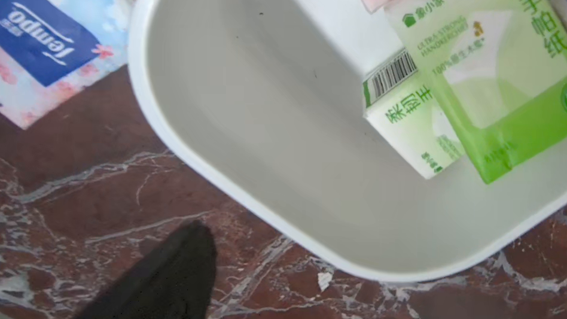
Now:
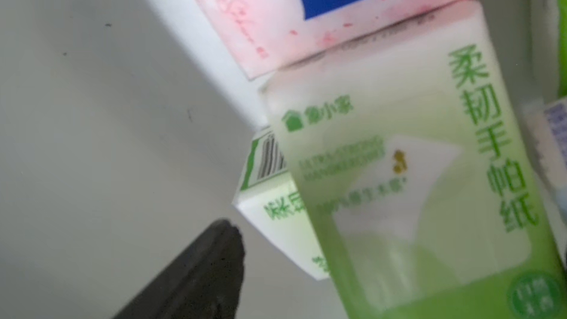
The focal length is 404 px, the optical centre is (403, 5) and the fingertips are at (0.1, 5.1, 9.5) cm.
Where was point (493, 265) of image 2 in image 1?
[548, 81]
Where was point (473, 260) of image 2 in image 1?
[535, 81]
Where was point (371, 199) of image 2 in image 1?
[465, 57]
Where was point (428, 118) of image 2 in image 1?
out of view
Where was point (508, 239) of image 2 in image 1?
[553, 62]
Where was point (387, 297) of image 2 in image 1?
[486, 119]
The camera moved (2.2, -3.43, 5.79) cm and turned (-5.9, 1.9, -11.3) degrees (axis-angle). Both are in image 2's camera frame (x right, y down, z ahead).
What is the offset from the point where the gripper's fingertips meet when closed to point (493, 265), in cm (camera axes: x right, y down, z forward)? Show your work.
Match in image 1: (548, 81)
Lens distortion: small
Without the rotation = (548, 81) rotated by (5.9, -1.9, 11.3) degrees = (518, 63)
Parallax in y = 63 − 265 = -202 px
Pixels from centre = 63 − 5 = 58 px
Depth = (focal length × move down − pixels from centre × move ahead) / parallax = (404 × (-3.43) − 58 × 5.79) / (-202) = (-1385.72 − 335.82) / (-202) = -1721.54 / (-202) = 8.5 cm
Right of the camera ≈ 1.9 cm
Down from the camera ≈ 5.1 cm
Offset = (right, down, depth) − fingertips = (1.9, 5.1, 8.5) − (0.1, 5.1, 9.5) = (1.8, 0.0, -1.0) cm
Is that point where the fingertips would close? yes
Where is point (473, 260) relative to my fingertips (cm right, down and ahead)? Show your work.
Match in image 1: (535, 81)
Lens distortion: small
Without the rotation = (535, 81) rotated by (5.9, -1.9, 11.3) degrees = (505, 61)
Parallax in y = 61 − 260 = -199 px
Pixels from centre = 61 − 5 = 56 px
Depth = (focal length × move down − pixels from centre × move ahead) / parallax = (404 × (-3.43) − 56 × 5.79) / (-199) = (-1385.72 − 324.24) / (-199) = -1709.96 / (-199) = 8.6 cm
Right of the camera ≈ 1.5 cm
Down from the camera ≈ 5.1 cm
Offset = (right, down, depth) − fingertips = (1.5, 5.1, 8.6) − (0.1, 5.1, 9.5) = (1.4, 0.0, -0.9) cm
Is that point where the fingertips would close? yes
